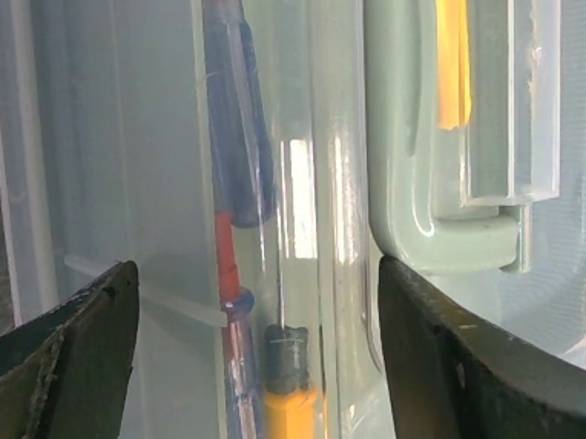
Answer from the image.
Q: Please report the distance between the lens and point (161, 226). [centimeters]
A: 13.5 centimeters
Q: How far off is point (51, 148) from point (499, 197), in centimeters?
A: 12.7 centimeters
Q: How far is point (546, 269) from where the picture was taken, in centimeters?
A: 19.5 centimeters
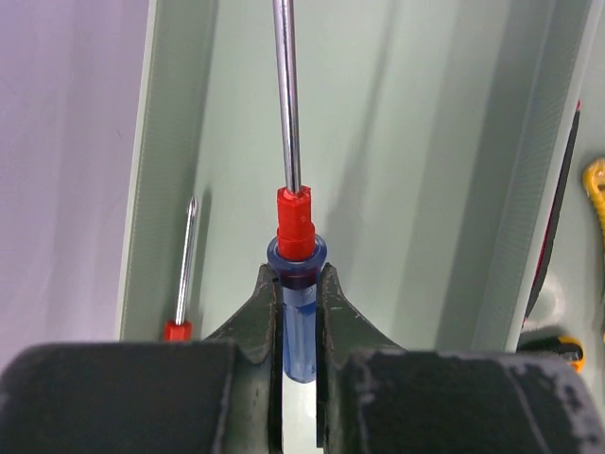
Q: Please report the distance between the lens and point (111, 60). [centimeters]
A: 34.0 centimeters
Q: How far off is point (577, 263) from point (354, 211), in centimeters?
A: 14.3 centimeters
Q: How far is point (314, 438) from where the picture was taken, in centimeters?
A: 19.2 centimeters
